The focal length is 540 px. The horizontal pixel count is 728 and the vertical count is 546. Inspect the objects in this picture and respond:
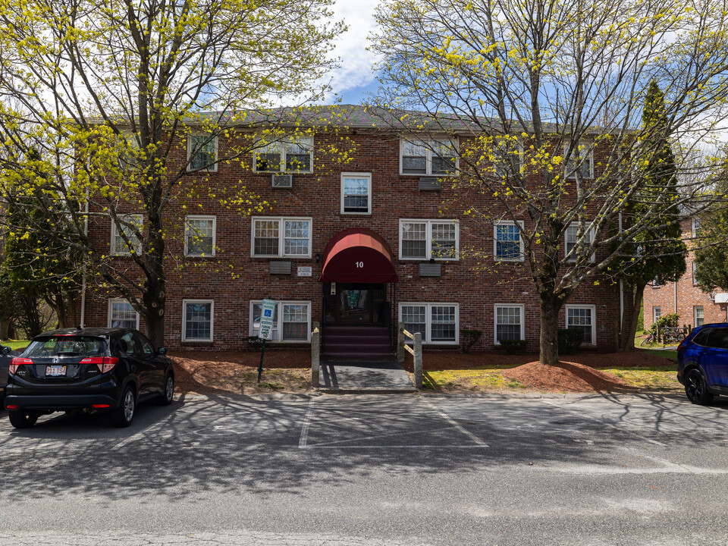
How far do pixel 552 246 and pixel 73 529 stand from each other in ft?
41.0

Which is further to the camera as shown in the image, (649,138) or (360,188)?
(360,188)

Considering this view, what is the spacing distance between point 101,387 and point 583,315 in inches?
682

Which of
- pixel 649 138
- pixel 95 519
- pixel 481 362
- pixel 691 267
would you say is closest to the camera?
pixel 95 519

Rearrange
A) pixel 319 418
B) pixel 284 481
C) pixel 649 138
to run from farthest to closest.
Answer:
1. pixel 649 138
2. pixel 319 418
3. pixel 284 481

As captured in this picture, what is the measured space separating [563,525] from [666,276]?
17939 millimetres

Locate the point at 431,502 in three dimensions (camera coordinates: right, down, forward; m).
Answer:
(0.67, 2.31, 5.50)

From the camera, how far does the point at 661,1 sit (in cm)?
1236

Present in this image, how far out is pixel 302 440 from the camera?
8219 mm

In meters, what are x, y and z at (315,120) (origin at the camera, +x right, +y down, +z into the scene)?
(-1.59, -5.02, 17.90)

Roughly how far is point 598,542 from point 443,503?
1466 mm

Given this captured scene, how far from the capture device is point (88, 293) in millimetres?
19090

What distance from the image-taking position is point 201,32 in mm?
12368

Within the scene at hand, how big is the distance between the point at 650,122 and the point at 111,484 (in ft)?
42.8

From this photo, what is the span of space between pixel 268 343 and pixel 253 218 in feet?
14.8

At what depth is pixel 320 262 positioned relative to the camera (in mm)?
19151

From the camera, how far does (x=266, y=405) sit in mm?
11485

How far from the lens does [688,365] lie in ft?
39.7

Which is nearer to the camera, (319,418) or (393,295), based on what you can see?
(319,418)

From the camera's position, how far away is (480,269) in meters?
19.6

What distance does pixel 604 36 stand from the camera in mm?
12455

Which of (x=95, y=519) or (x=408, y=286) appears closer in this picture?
(x=95, y=519)

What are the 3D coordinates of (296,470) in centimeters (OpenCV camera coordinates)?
(-83, 240, 660)
